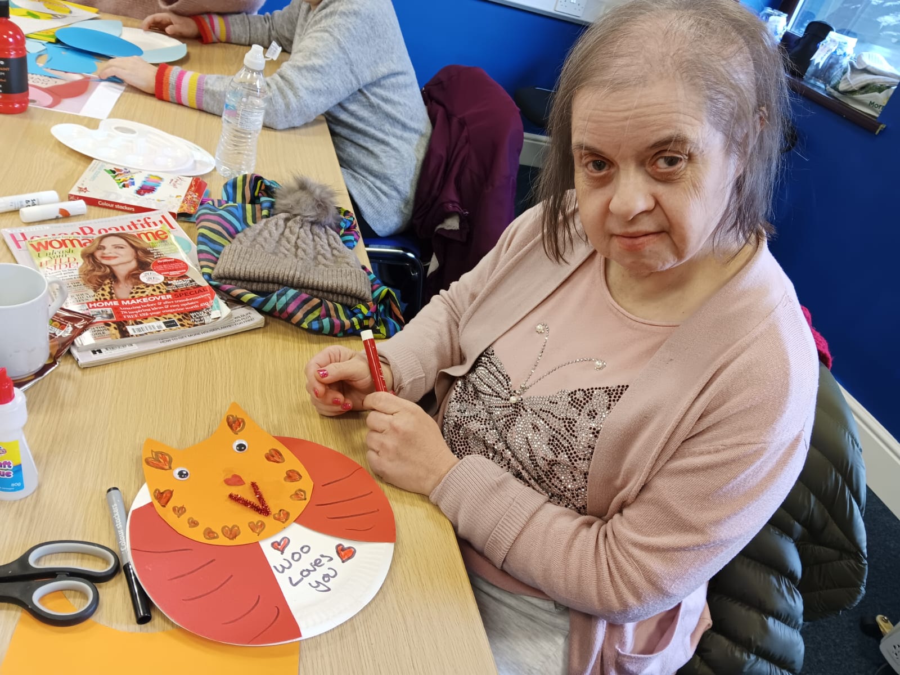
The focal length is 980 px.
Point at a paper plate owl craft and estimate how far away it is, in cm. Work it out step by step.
Pixel: (257, 535)
Edge pixels: (130, 517), (392, 553)
Size in the image = sqrt((392 - 130)^2 + (553 - 517)^2) = 264 px
True size ≈ 23.7 cm
Depth = focal length * true size / size in the image = 980 * 23.7 / 264 = 88.0 cm
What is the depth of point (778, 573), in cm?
104.6
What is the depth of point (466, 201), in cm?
170.5
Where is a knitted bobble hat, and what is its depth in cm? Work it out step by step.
Pixel: (297, 250)
Edge pixels: (229, 244), (358, 260)
Size in the image = sqrt((358 - 229)^2 + (260 - 244)^2) = 130 px
True size ≈ 15.9 cm
Depth = focal length * true size / size in the image = 980 * 15.9 / 130 = 119.9 cm
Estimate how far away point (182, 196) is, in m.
1.298
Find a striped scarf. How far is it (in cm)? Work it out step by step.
Pixel: (287, 300)
Edge pixels: (201, 206), (390, 336)
Size in the image = sqrt((390 - 201)^2 + (336 - 206)^2) = 229 px
True size ≈ 28.0 cm
Depth = focal length * true size / size in the image = 980 * 28.0 / 229 = 119.8 cm
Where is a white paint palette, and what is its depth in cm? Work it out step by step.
Pixel: (137, 148)
Edge pixels: (50, 130), (214, 162)
Size in the image = sqrt((214 - 50)^2 + (162 - 130)^2) = 167 px
True size ≈ 23.6 cm
Depth = focal length * true size / size in the image = 980 * 23.6 / 167 = 138.5 cm
